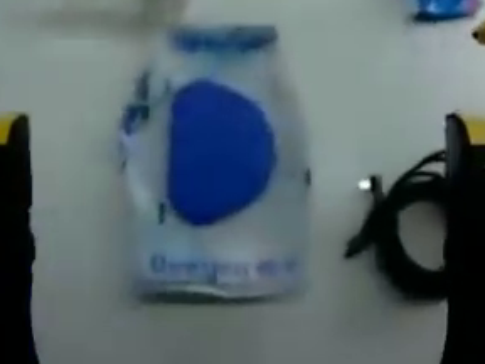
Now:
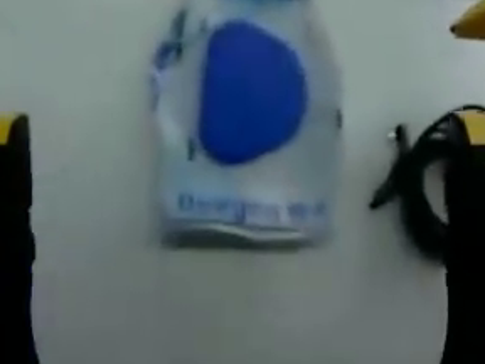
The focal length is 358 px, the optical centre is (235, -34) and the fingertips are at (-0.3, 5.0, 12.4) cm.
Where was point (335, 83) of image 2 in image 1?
[303, 139]
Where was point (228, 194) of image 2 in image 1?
[198, 255]
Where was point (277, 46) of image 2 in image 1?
[242, 103]
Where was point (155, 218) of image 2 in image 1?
[129, 279]
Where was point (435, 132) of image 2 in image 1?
[412, 176]
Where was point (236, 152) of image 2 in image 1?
[205, 211]
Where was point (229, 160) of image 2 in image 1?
[199, 221]
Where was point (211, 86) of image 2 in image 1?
[177, 148]
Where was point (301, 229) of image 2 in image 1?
[272, 285]
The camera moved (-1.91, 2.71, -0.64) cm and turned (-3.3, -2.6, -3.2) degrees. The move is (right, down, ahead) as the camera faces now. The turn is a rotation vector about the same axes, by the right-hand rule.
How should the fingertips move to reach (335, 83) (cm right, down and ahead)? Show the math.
Match in image 1: (303, 139)
Lens distortion: too large to triangulate
Estimated depth ≈ 24.5 cm
Right of the camera ≈ 7.4 cm
Down from the camera ≈ 8.5 cm
From the fingertips = (right, down, depth) - fingertips = (7.4, 8.5, 24.5) - (-0.3, 5.0, 12.4) = (7.7, 3.5, 12.1) cm
Between the fingers? no
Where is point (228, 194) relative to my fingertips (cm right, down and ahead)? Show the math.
Match in image 1: (198, 255)
Lens distortion: too large to triangulate
Estimated depth ≈ 17.3 cm
Right of the camera ≈ -0.4 cm
Down from the camera ≈ 12.9 cm
From the fingertips = (right, down, depth) - fingertips = (-0.4, 12.9, 17.3) - (-0.3, 5.0, 12.4) = (-0.1, 7.9, 4.9) cm
Between the fingers? no
